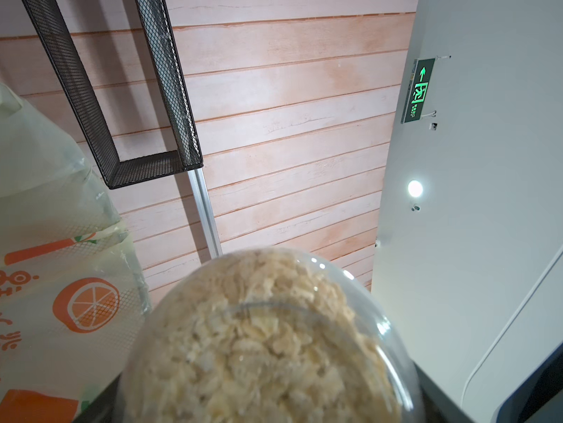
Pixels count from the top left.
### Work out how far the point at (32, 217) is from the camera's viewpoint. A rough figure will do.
The depth is 16 cm.

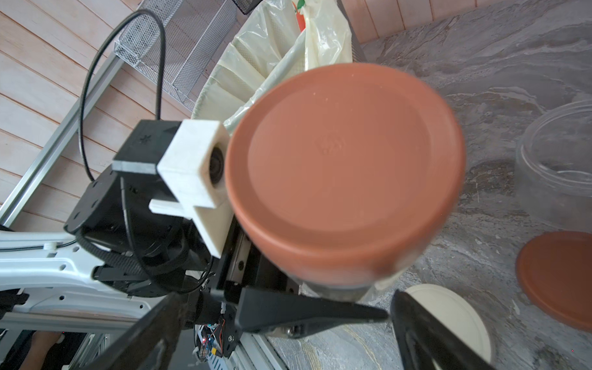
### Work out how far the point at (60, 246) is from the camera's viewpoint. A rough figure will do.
The depth is 23 cm.

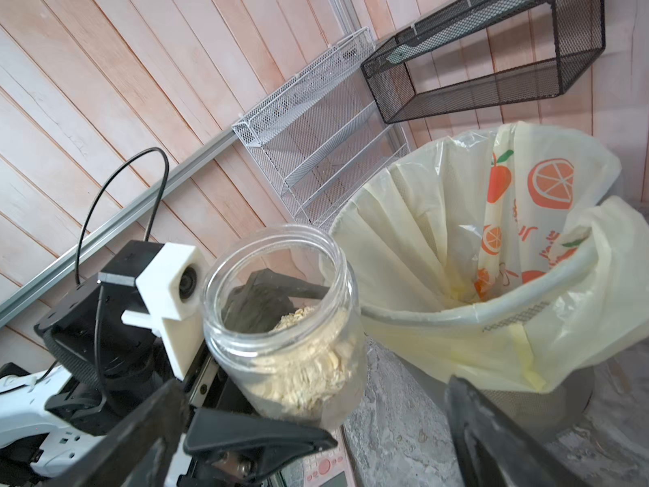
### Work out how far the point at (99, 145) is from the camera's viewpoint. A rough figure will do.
The depth is 50 cm.

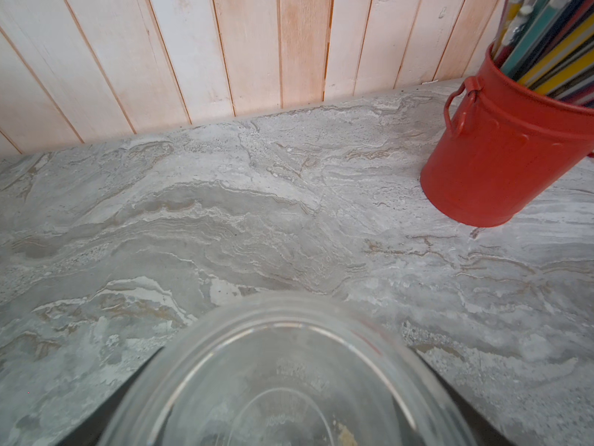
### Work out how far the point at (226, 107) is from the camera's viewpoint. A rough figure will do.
The depth is 34 cm.

